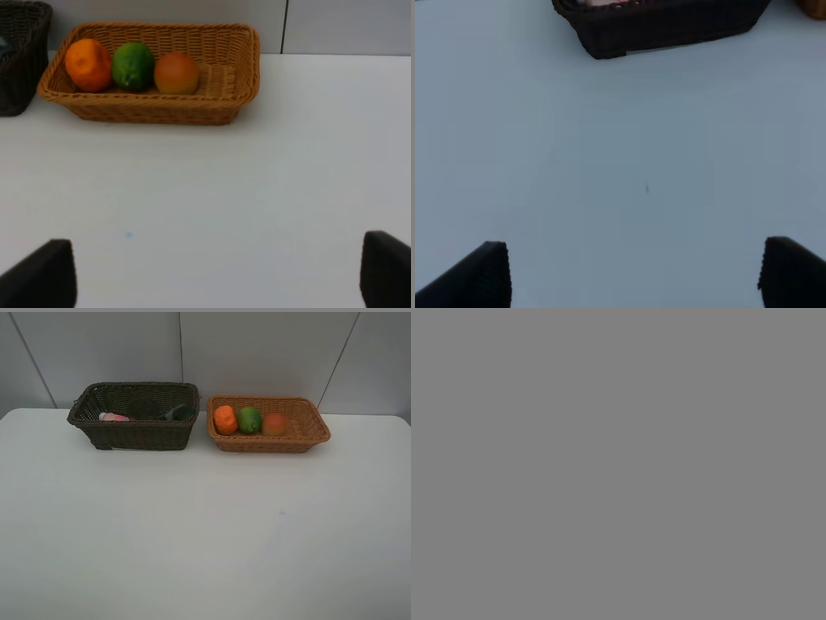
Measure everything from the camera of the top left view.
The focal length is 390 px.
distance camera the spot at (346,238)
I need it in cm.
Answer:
42.5
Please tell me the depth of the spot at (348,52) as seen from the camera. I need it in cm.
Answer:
64.5
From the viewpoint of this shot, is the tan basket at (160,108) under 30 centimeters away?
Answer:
No.
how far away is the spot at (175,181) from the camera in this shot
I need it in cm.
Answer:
48.6
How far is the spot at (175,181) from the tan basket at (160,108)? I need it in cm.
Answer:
10.0
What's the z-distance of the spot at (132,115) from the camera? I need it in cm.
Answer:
53.7
